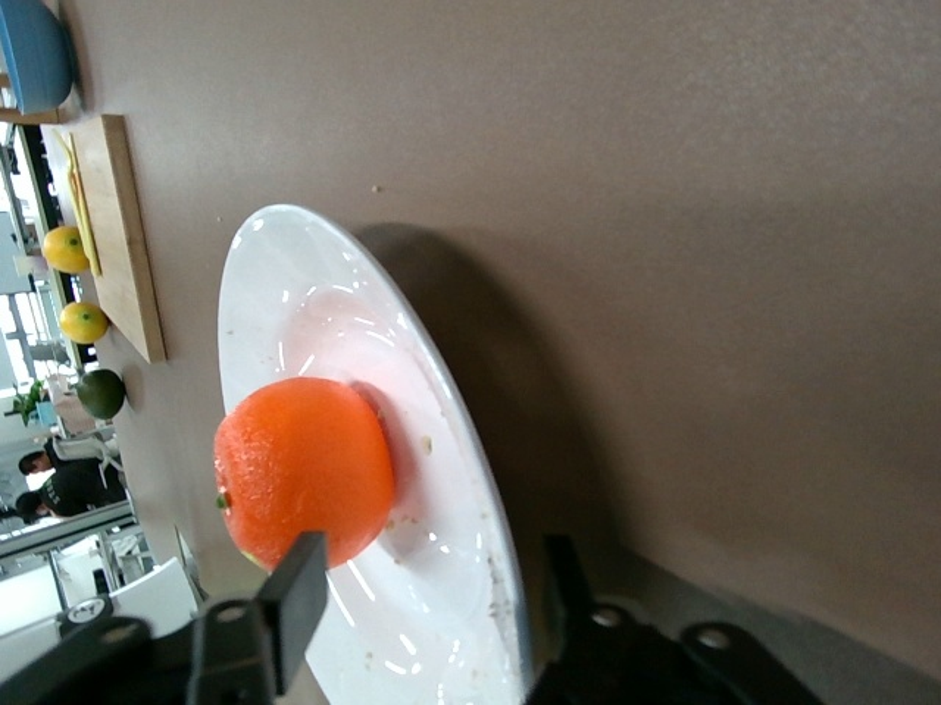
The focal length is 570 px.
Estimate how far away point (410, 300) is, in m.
0.193
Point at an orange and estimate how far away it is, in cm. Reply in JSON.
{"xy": [302, 451], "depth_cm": 18.7}
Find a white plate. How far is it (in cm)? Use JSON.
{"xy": [422, 624], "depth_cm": 21.1}
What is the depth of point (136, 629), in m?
0.109
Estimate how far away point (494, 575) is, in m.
0.137
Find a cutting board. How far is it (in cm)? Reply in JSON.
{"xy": [103, 154], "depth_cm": 51.0}
